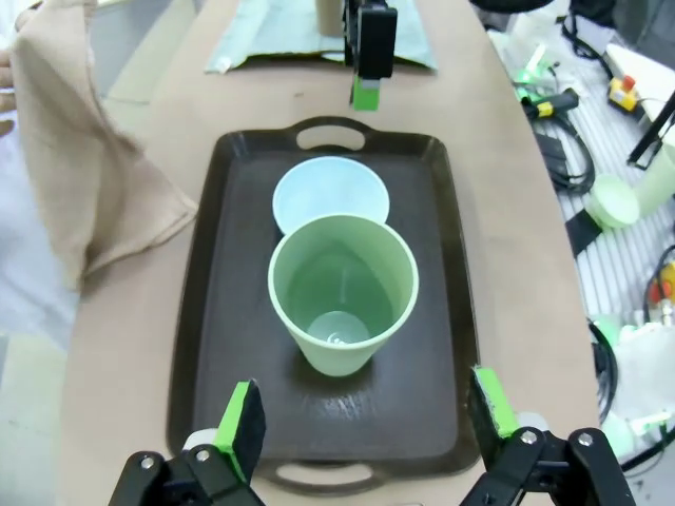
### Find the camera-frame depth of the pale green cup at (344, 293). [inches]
13.0 inches

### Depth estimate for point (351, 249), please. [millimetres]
266 millimetres

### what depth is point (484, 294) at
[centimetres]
39.3 centimetres

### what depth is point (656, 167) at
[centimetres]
54.5 centimetres

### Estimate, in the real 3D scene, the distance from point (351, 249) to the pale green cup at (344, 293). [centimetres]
7.5 centimetres

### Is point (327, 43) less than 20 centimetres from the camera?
No

